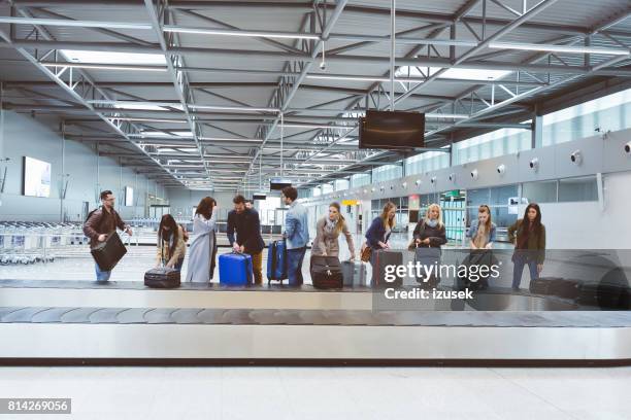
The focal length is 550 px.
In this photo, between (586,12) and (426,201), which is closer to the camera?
(586,12)

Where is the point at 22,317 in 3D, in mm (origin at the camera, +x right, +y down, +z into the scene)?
(-2825, 1038, 5254)

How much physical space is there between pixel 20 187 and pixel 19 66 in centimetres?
539

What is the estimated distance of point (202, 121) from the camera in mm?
23000

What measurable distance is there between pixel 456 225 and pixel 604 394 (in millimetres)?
19902

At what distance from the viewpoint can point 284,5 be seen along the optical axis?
10.7m

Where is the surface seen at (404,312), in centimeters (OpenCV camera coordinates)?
(96, 111, 588)

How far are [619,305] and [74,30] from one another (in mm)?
12313

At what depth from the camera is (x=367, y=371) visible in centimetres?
521

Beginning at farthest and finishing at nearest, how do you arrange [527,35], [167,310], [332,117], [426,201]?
[426,201] > [332,117] > [527,35] > [167,310]

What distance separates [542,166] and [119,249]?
13.9m

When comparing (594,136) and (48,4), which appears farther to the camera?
(594,136)

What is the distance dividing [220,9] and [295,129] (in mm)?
15117

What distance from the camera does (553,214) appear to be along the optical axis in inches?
651

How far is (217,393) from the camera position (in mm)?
4406

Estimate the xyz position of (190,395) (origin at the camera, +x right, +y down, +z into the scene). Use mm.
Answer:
(-989, 1470, 4309)

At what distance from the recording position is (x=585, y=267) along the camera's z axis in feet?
21.2

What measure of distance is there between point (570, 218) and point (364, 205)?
899 inches

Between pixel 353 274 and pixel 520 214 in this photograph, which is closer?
pixel 353 274

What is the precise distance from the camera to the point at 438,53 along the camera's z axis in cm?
1331

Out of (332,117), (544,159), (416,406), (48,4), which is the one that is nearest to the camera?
(416,406)

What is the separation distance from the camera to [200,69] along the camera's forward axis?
1461 cm

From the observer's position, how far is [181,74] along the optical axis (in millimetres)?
15844
